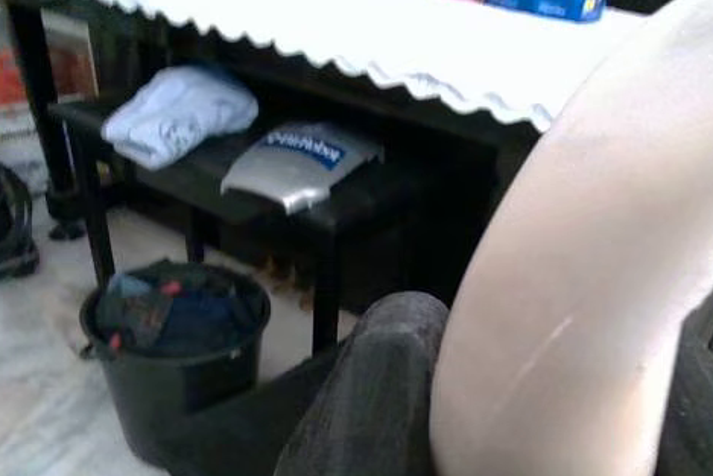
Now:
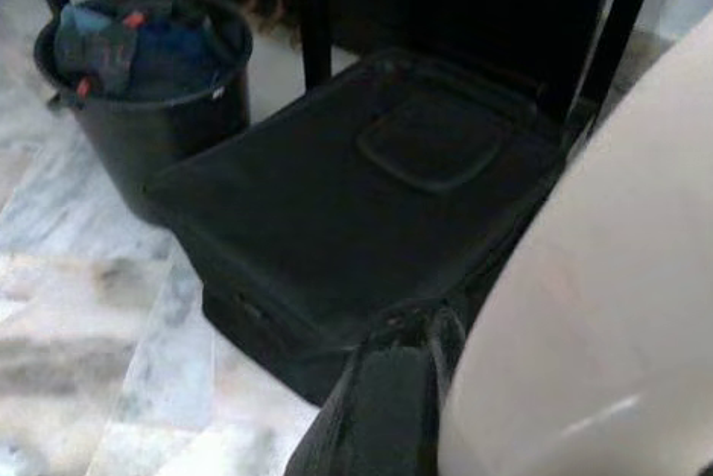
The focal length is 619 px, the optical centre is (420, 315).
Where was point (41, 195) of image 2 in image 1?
[47, 429]
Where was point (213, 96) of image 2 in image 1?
[231, 357]
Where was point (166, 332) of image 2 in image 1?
out of view
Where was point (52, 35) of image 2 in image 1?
[98, 297]
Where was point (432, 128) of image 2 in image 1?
hidden
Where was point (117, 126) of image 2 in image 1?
[139, 377]
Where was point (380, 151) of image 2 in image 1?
hidden
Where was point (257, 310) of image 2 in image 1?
out of view
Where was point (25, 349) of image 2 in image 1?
out of view
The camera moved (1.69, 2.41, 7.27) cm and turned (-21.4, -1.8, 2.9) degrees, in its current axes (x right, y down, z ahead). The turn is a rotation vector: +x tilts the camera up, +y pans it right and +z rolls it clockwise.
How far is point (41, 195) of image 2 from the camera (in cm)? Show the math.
In image 1: (47, 429)
Lens distortion: small
With the camera's turn undone = (47, 429) rotated by (21.4, 1.8, -2.9) degrees = (75, 213)
Parallax in x = 75 - 41 = 34 px
Pixels from centre = 75 - 420 = -345 px
Depth = (focal length × move right - pixels from centre × move ahead) / parallax = (619 × 1.69 - (-345) × 7.27) / 34 = (1046.11 - (-2508.15)) / 34 = 3554.26 / 34 = 104.5 cm
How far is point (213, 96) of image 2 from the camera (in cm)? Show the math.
In image 1: (231, 357)
Lens distortion: small
With the camera's turn undone = (231, 357) rotated by (21.4, 1.8, -2.9) degrees = (241, 130)
Parallax in y = 130 - 96 = 34 px
Pixels from centre = 130 - 315 = -185 px
Depth = (focal length × move down - pixels from centre × move ahead) / parallax = (619 × 2.41 - (-185) × 7.27) / 34 = (1491.79 - (-1344.95)) / 34 = 2836.74 / 34 = 83.4 cm
